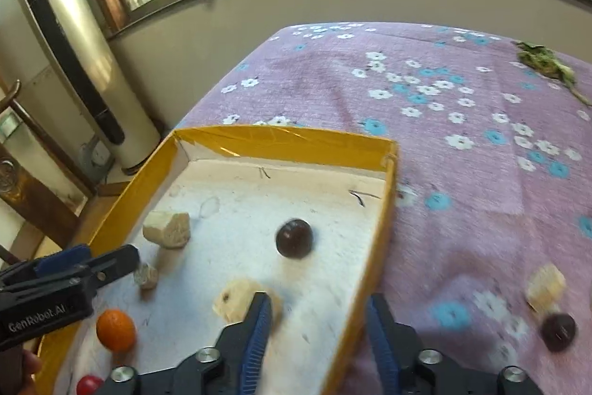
Relative to the red fruit at [89, 385], is the flowered cloth at [517, 179] on the left or the right in the image?
A: right
B: left
Answer:
A
Which side of the dark round fruit at [295, 234] is the red fruit at [89, 385] on in the image, left or right?
A: left
B: right
Answer:
A
The flowered cloth at [517, 179] won't move. To reach it, does the red fruit at [89, 385] go up or down in the image?
A: up
B: down
Answer:
A
Going by the picture alone, is the red fruit at [89, 385] up or down from the dark round fruit at [295, 234]? Select one.
A: up
B: down
Answer:
B
Is the dark round fruit at [295, 234] narrower than 10 millimeters or not?
A: Yes
B: No
Answer:
B
